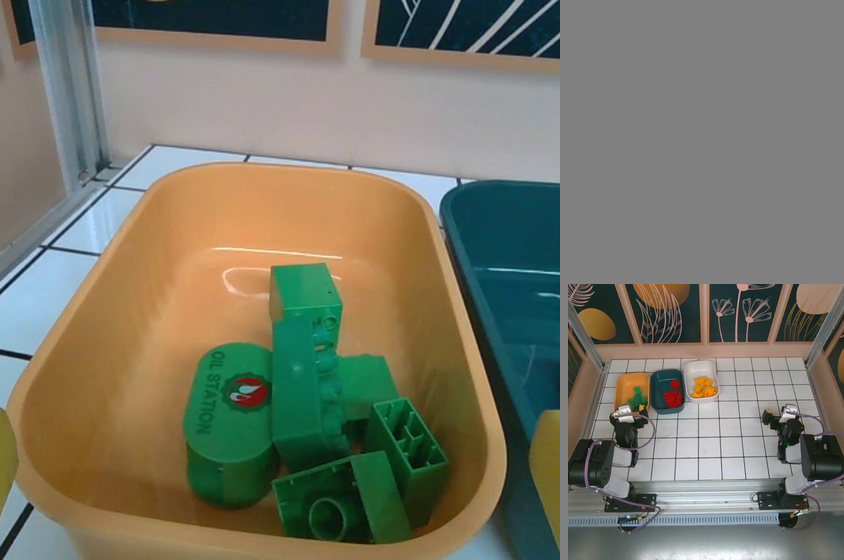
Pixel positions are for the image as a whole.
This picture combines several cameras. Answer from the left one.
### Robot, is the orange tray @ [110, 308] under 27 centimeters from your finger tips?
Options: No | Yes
Yes

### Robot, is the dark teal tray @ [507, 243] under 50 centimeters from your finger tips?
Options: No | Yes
Yes

